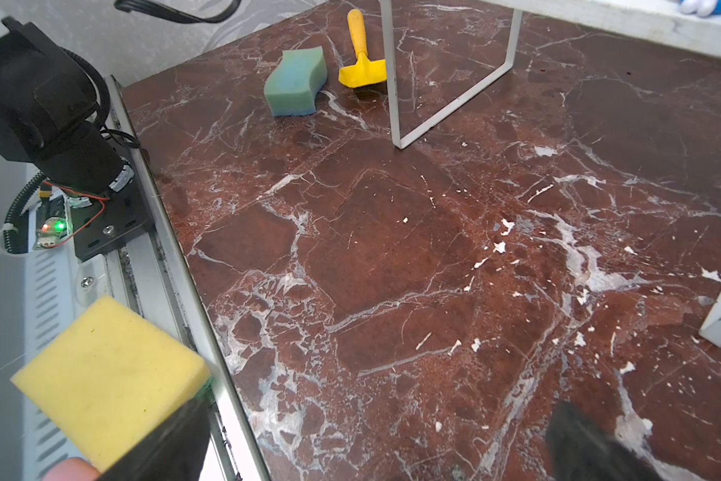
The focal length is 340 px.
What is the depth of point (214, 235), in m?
0.331
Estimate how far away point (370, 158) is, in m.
0.372
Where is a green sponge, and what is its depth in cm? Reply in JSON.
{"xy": [292, 85], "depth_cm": 42.6}
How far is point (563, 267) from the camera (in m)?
0.263
